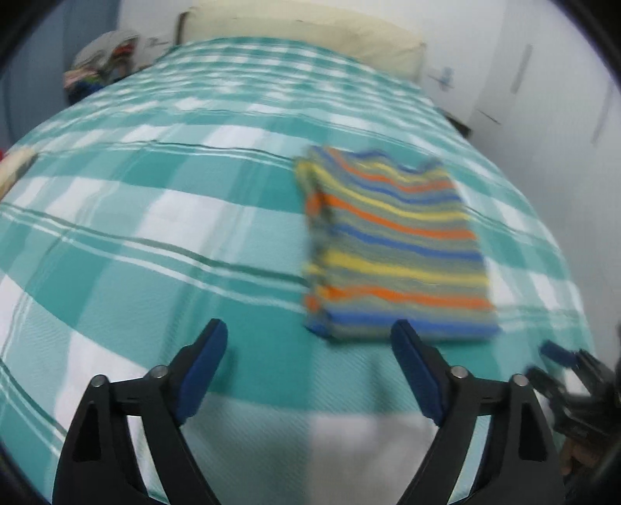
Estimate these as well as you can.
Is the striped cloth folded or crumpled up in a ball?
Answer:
The striped cloth is folded into a fairly neat, flat shape.
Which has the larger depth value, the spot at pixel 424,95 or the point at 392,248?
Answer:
the spot at pixel 424,95
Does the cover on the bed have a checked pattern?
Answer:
Yes, the bed cover has a checked pattern.
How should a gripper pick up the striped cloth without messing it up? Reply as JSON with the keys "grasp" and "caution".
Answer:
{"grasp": "pinch all the layers together along one edge", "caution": "lift slowly so the layers do not slip apart"}
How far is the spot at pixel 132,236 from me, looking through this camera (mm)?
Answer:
162 millimetres
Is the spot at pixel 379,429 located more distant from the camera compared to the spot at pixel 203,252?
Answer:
no
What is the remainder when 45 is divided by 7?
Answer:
The remainder is 3.
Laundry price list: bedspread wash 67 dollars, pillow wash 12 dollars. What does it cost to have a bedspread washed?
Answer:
Washing a bedspread costs 67 dollars.
